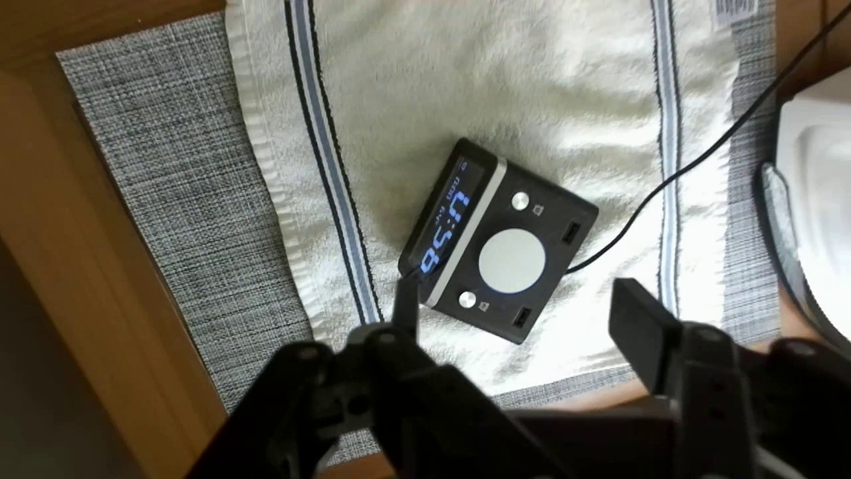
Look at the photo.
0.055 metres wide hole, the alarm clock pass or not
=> no
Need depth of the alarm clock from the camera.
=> approx. 0.278 metres
